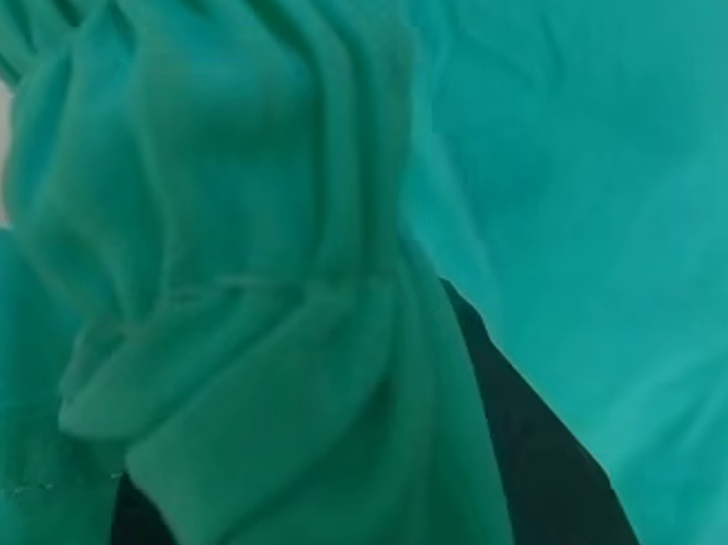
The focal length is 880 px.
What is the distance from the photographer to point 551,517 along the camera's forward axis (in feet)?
0.214

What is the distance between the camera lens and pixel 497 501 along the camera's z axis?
0.213 ft

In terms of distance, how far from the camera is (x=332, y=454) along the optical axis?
6.4cm

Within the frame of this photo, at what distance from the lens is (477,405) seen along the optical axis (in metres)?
0.068
